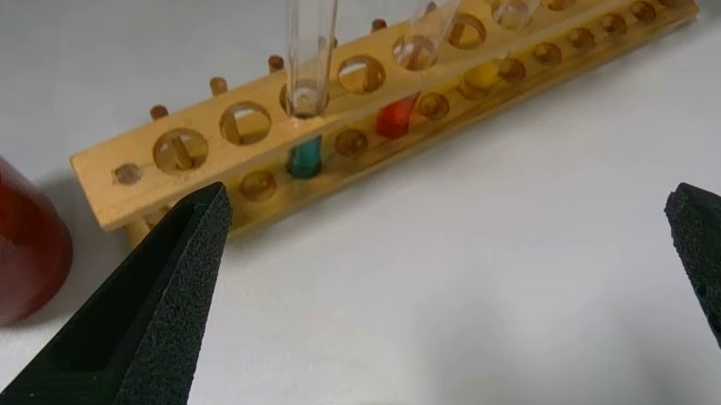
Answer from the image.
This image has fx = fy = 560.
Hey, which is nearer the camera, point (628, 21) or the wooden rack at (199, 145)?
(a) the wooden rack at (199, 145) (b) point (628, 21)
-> a
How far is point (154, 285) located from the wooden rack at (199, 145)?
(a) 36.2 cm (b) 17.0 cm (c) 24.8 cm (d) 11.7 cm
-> b
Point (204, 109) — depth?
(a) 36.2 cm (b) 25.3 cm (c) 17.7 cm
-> b
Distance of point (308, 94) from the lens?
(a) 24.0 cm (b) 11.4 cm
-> a
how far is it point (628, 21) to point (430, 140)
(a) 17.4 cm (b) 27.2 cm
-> a
